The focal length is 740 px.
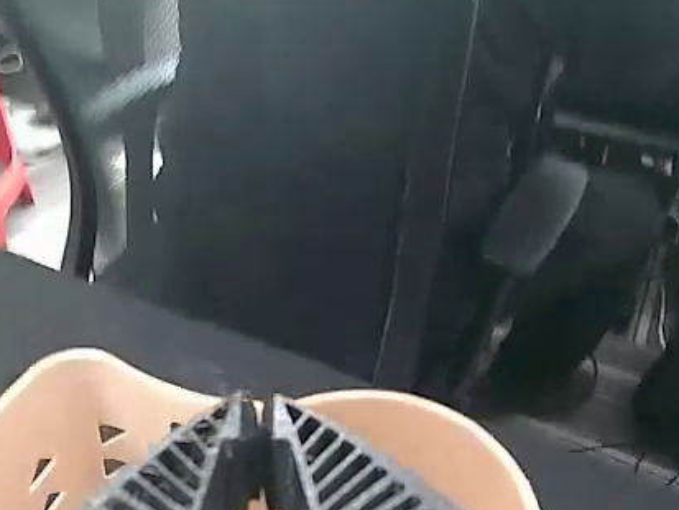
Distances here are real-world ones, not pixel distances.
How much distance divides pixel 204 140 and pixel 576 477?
381 mm

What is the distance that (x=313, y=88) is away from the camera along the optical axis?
1.759 ft

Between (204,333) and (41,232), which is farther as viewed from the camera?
(41,232)

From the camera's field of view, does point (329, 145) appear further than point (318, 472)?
Yes

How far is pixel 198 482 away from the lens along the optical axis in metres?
0.106

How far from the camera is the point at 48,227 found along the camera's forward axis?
1.461m

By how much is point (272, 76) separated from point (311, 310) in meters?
0.220

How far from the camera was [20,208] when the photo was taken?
59.27 inches

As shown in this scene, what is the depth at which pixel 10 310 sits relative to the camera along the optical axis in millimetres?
449

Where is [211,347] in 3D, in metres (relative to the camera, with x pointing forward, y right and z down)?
(0.440, -0.076, 0.055)

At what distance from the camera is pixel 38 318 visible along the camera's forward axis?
446 millimetres

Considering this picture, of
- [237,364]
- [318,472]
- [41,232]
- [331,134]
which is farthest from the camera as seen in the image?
[41,232]

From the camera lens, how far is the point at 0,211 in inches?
54.91

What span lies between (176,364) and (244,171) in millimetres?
225

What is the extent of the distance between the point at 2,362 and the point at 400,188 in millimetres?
299

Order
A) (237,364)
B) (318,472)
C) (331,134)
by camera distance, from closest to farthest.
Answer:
(318,472), (237,364), (331,134)

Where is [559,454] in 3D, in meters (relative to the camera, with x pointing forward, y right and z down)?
(0.397, 0.117, 0.106)

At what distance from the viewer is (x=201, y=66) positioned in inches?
22.22

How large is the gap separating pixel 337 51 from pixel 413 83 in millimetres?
55

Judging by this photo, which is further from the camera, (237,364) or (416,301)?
(416,301)

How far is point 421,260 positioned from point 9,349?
0.310 metres

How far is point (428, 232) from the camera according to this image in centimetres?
57.4

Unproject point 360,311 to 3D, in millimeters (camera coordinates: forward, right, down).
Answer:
(649, 19, 49)
